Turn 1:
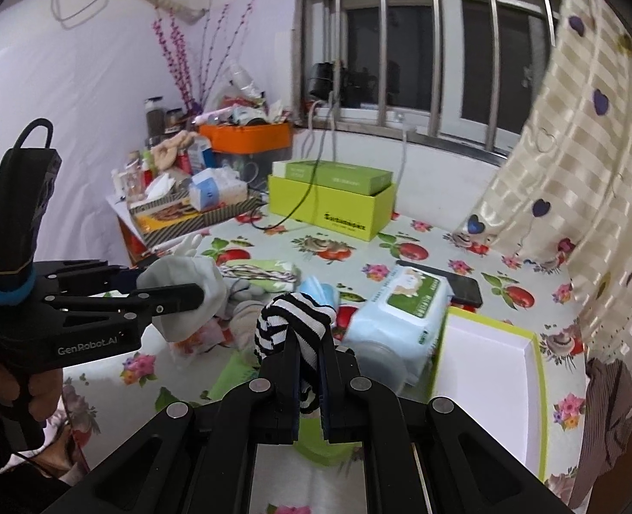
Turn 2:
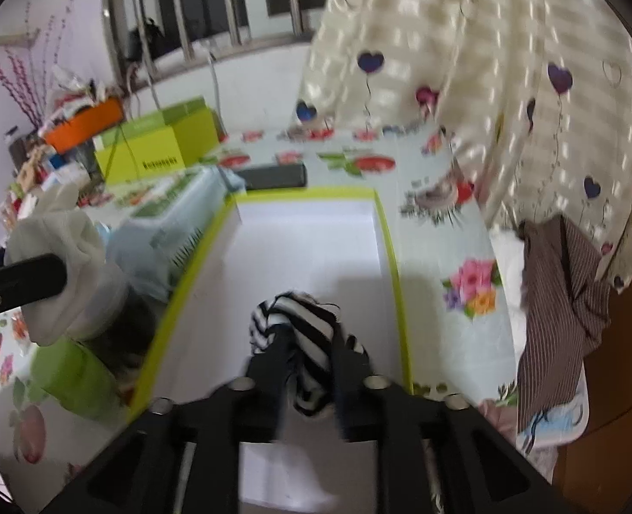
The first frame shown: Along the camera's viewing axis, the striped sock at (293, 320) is 11.5 cm out.
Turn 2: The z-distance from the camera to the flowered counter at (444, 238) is 23.2 cm.
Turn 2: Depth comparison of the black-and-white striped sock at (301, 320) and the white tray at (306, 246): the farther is the white tray.
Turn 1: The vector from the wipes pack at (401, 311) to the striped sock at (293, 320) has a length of 19.2 cm.
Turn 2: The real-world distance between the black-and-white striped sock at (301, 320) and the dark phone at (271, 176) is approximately 27.8 cm.
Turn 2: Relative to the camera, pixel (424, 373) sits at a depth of 15.2 cm.
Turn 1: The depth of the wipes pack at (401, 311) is 27.4 cm.
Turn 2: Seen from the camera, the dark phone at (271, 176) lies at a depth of 35.0 cm.
